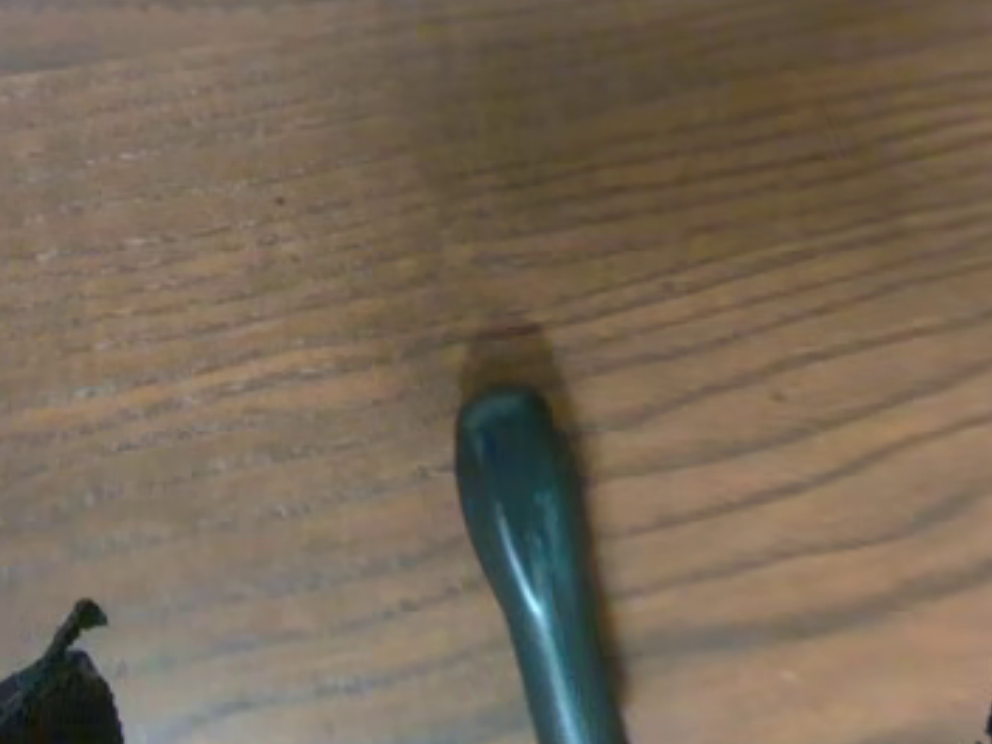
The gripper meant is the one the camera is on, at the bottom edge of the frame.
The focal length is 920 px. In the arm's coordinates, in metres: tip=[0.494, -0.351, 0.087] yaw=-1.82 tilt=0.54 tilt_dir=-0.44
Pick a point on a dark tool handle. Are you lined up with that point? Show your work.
Dark tool handle: pixel (517, 466)
Going straight down, the gripper lands at: (499, 617)
Gap right in the image ≈ 0.002 m
Gap up in the image ≈ 0.028 m
Image right, in the arm's axes = (cos(yaw), sin(yaw)) = (cos(-1.82), sin(-1.82)) = (-0.247, -0.969)
Image up, in the arm's axes = (-sin(yaw), cos(yaw)) = (0.969, -0.247)
Move = gap right * image right + gap up * image up = 0.002 * (-0.247, -0.969) + 0.028 * (0.969, -0.247) = (0.027, -0.009) m
New position = tip + move = (0.494, -0.351) + (0.027, -0.009) = (0.521, -0.360) m
Length of the move = sqrt(0.027^2 + (-0.009)^2) = 0.028 m
Lined up (within 0.02 m)? 0.028 >= 0.02, so no
